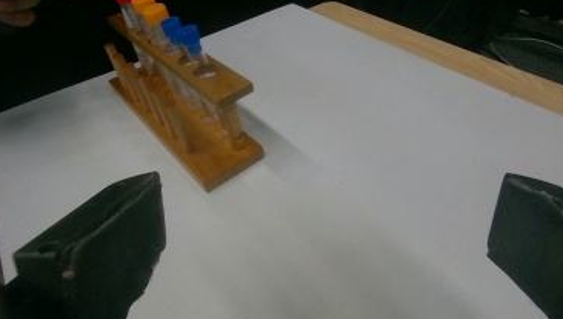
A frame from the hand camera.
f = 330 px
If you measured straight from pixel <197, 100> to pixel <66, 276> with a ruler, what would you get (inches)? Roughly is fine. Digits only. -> 12
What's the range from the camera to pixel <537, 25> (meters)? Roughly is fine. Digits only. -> 1.72
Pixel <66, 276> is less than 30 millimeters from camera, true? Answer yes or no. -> No.
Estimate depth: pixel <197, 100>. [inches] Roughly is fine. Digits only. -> 14
